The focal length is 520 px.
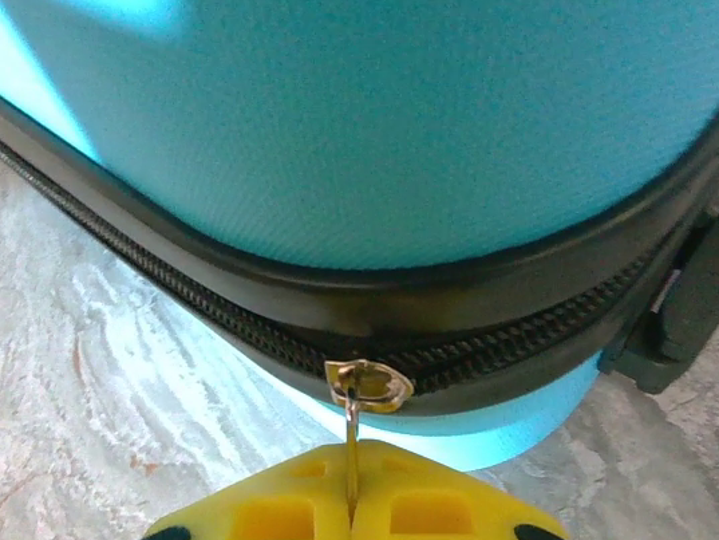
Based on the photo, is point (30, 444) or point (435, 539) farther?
point (30, 444)

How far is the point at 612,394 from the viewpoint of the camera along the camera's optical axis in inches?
6.68

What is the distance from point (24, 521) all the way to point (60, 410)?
4.1cm

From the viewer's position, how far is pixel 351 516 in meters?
0.07

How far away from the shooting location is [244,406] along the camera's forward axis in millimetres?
190

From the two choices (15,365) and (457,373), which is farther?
(15,365)

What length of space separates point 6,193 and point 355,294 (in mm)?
311

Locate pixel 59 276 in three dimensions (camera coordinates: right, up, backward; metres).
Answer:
(-0.145, -0.003, -0.247)

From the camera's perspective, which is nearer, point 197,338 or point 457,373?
point 457,373

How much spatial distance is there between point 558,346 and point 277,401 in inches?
5.18

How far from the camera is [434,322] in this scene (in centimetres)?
6.6

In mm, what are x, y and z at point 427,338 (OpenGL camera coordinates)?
(9, -9, -71)

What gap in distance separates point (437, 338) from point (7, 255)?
0.891 ft

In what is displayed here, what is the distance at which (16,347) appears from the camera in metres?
0.23

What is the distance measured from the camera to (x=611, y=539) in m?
0.15

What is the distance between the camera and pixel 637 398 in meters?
0.17

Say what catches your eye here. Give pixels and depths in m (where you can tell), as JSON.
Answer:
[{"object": "slider", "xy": [370, 385], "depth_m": 0.079}, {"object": "black zipper band", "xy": [182, 291]}]

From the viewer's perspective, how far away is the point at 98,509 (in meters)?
0.18
